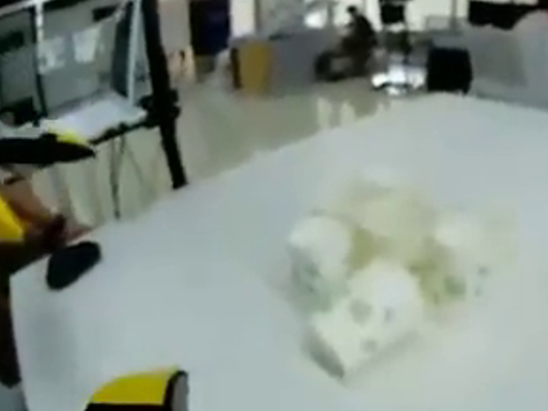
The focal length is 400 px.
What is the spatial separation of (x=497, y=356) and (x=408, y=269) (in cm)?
11.0

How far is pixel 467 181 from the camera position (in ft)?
1.837

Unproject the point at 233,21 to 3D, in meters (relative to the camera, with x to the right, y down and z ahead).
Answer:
(-0.804, -2.771, 5.823)

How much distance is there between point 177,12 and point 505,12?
191.31 inches

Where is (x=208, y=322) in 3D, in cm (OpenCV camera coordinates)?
(-7.1, 11.4, 39.3)

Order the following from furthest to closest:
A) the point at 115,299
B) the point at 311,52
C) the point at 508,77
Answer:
1. the point at 311,52
2. the point at 508,77
3. the point at 115,299

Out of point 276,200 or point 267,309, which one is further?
point 276,200

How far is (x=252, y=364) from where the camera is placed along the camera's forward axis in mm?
332

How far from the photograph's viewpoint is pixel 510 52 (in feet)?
5.601

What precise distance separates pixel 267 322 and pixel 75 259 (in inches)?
12.81

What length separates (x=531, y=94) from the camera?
0.911 meters

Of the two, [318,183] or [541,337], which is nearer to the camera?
[541,337]

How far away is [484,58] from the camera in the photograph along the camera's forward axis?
190.8 centimetres

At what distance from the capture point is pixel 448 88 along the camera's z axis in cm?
411.4

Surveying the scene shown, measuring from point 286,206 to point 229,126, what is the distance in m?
3.959

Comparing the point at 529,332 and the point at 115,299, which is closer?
the point at 529,332

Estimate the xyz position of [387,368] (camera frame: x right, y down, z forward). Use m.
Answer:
(0.084, 0.132, 0.296)

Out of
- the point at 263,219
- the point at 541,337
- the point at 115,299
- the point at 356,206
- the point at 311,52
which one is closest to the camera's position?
the point at 541,337

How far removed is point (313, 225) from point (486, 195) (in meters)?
0.308

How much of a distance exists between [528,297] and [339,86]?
540.0cm

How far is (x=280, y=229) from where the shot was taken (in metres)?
0.534

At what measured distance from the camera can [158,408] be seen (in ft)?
0.295

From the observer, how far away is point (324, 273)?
33.1cm
